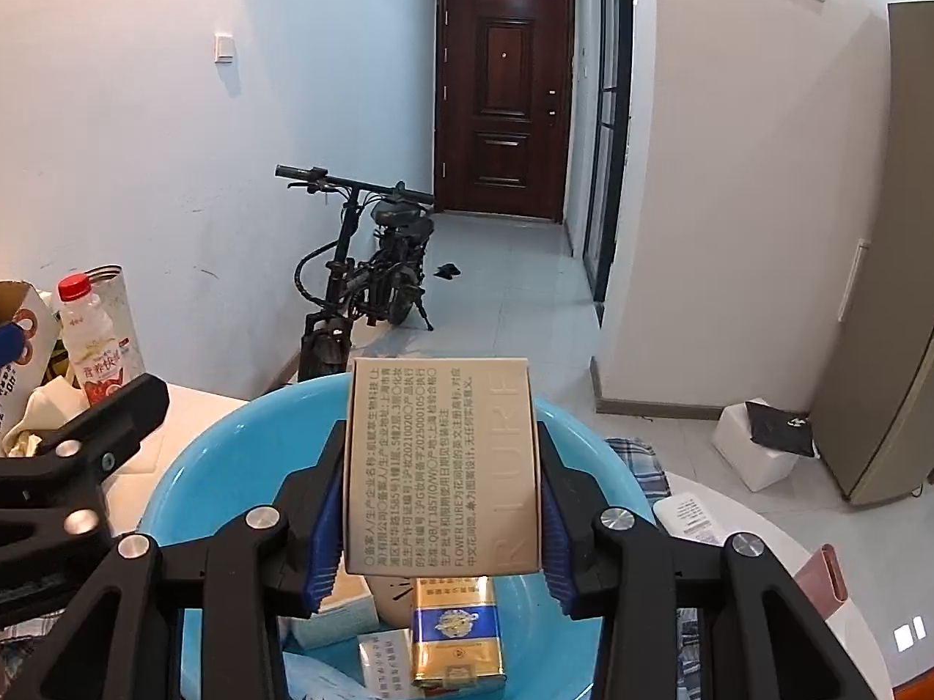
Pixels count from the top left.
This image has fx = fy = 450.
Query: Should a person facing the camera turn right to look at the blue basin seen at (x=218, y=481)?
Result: yes
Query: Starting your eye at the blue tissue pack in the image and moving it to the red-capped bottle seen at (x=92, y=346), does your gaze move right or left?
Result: left
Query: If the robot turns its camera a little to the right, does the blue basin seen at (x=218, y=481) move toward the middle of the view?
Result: no
